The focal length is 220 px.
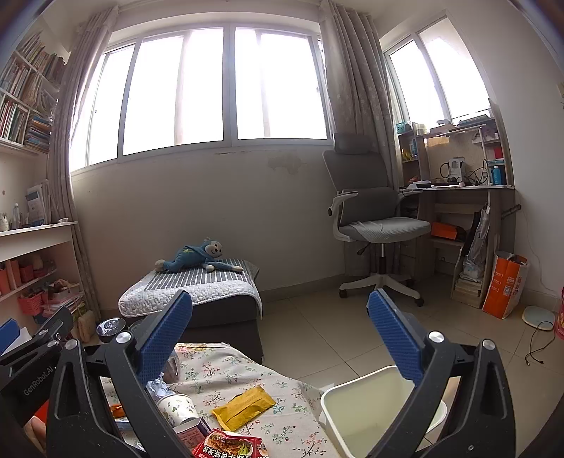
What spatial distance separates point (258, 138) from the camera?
1.33m

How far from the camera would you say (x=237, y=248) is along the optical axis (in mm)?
1350

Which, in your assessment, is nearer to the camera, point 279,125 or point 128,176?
point 128,176

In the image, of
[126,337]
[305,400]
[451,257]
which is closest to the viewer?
[126,337]

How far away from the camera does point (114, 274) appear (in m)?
1.10

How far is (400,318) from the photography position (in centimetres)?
8.3

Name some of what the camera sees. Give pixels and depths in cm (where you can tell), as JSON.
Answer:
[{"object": "paper cup", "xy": [176, 409]}, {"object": "white bin", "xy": [369, 405], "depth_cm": 39.1}, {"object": "office chair", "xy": [373, 225]}, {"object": "yellow packet", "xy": [243, 406], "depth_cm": 32.5}, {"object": "red snack bag", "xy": [228, 445]}]

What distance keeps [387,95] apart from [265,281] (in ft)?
5.52

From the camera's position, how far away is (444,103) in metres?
1.15

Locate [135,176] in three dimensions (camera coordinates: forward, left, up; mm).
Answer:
(1109, 920, 337)

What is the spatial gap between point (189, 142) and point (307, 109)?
881 millimetres

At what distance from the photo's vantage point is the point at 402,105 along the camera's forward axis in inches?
62.85

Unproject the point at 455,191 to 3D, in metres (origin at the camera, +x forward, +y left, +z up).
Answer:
(1.180, -1.248, 0.283)

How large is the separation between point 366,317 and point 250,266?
710 mm

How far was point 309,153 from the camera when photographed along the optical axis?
1433 mm

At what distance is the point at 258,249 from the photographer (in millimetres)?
1389

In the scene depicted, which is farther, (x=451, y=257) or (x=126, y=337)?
(x=451, y=257)

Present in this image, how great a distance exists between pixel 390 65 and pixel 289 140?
151.1cm
